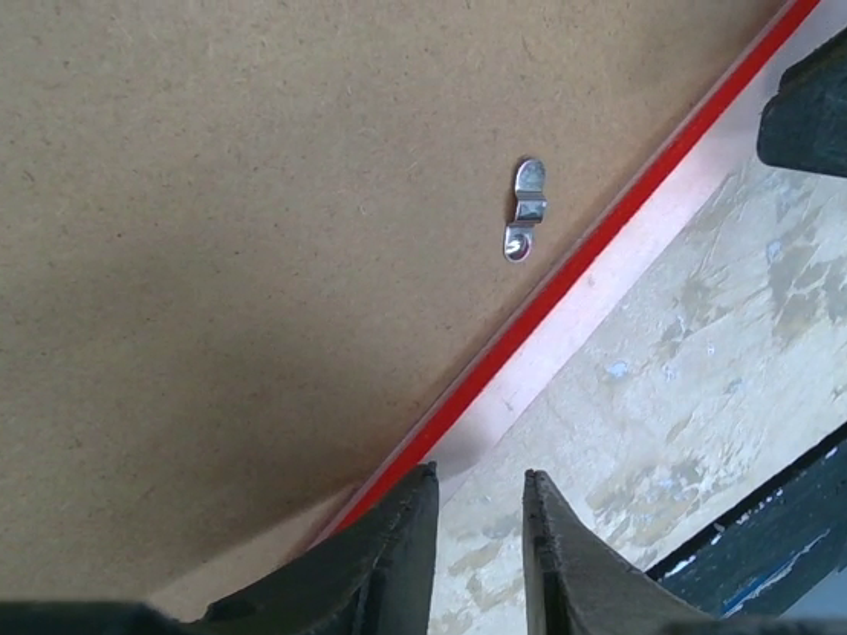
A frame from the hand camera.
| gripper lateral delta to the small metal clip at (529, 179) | 1.1 centimeters to the right |
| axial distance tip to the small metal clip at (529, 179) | 4.6 centimeters |
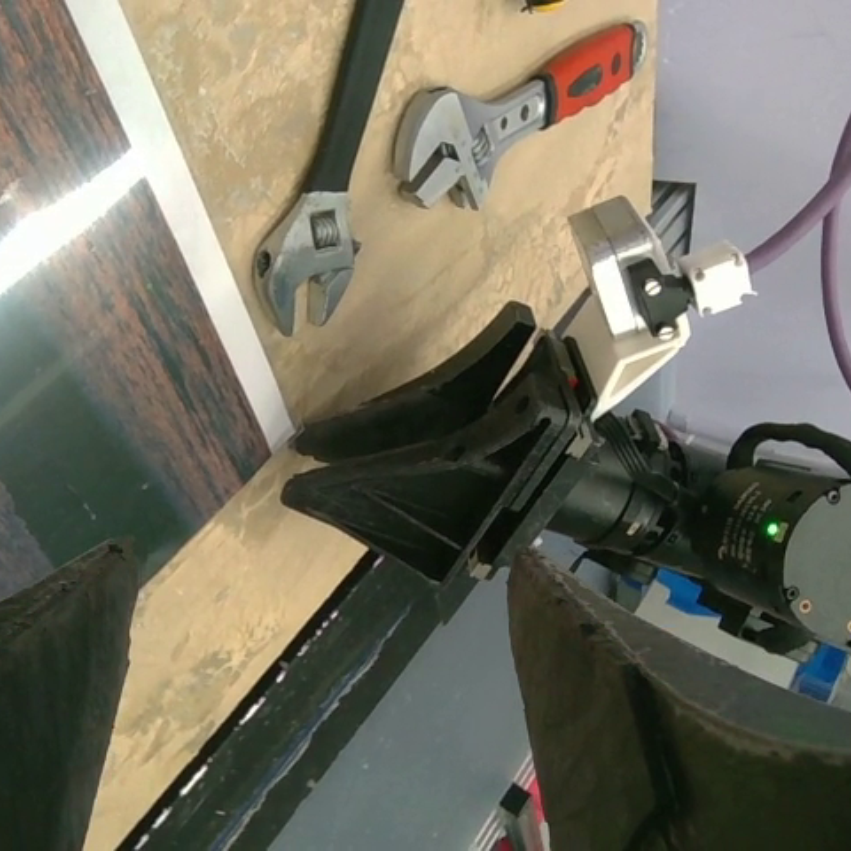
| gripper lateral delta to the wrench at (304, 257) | 1.6 centimeters to the left |
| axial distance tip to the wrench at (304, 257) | 17.9 centimeters |
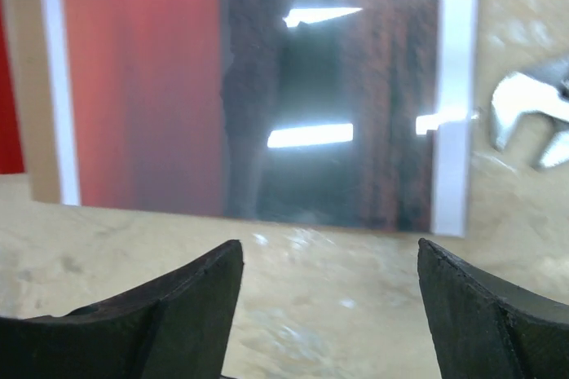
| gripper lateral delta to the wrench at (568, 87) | 11.2 centimeters to the right |
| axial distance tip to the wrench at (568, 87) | 6.4 centimeters |
